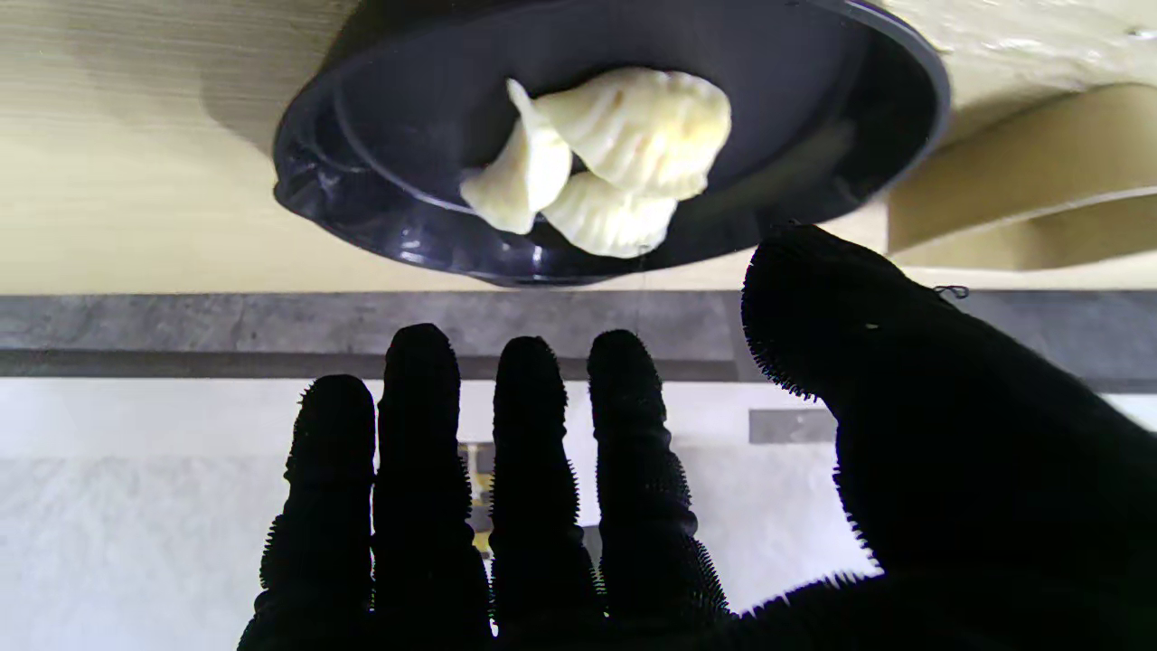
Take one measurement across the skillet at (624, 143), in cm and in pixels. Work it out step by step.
True size ≈ 19.4 cm
Edges: (273, 143), (931, 143)
Size in the image = 931 - 273 = 658 px
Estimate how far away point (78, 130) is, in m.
0.177
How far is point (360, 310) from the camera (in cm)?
44.0
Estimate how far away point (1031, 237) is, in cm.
31.0
